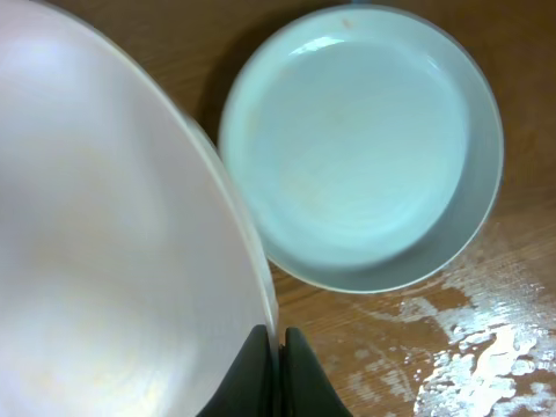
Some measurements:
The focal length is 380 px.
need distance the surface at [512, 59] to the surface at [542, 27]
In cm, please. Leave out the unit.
3.1
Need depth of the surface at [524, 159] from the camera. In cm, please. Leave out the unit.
27.0
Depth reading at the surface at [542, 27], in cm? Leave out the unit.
26.6
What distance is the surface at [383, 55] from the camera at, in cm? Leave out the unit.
25.8
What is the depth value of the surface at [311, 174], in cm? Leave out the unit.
26.7
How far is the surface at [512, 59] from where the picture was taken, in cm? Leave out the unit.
26.7
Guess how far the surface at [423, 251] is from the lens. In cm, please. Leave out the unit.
26.6
